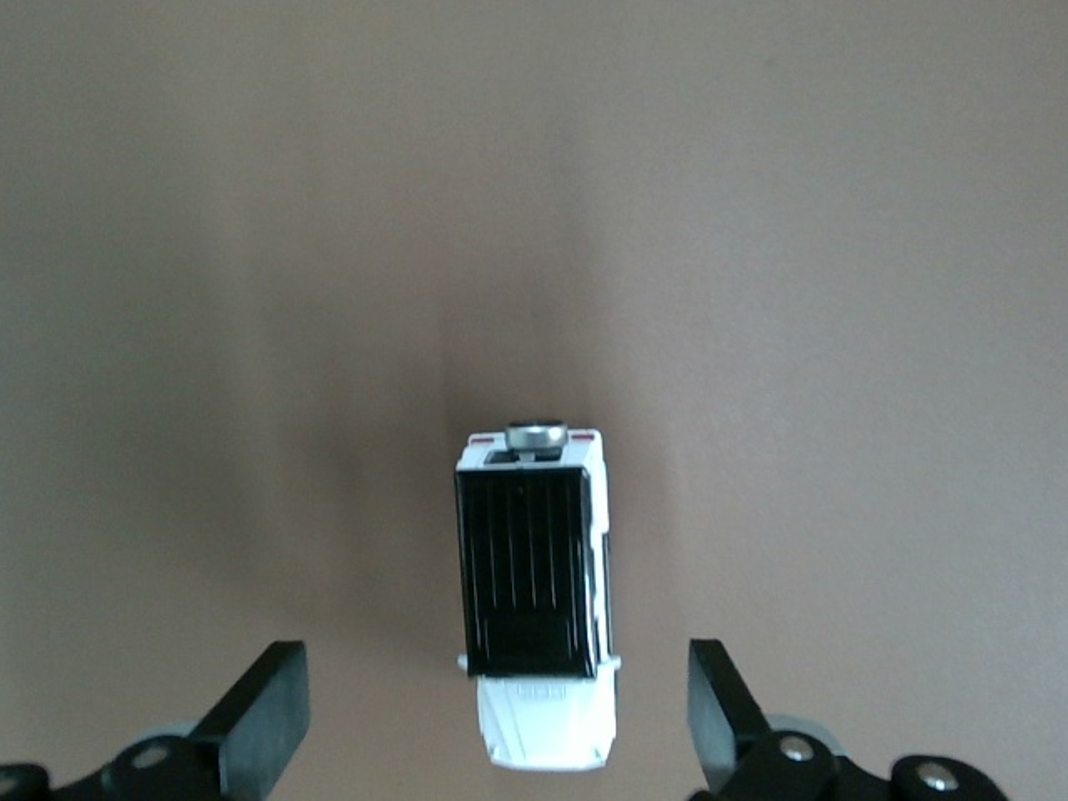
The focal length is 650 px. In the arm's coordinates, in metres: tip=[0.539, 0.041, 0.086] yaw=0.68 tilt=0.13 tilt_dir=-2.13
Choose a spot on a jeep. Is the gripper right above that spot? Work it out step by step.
Jeep: at (531, 566)
Spot straight below the gripper: (521, 588)
Error right in the picture: about 0.003 m
Error up in the picture: about 0.007 m
Picture right, in the arm's axes = (cos(yaw), sin(yaw)) = (cos(0.68), sin(0.68)) = (0.778, 0.629)
Picture up, in the arm's axes = (-sin(yaw), cos(yaw)) = (-0.629, 0.778)
Move = error right * picture right + error up * picture up = 0.003 * (0.778, 0.629) + 0.007 * (-0.629, 0.778) = (-0.002, 0.007) m
Goal = tip + move = (0.539, 0.041) + (-0.002, 0.007) = (0.537, 0.048) m
Length of the move = sqrt((-0.002)^2 + 0.007^2) = 0.007 m
Lined up (within 0.02 m)? 0.007 < 0.02, so yes
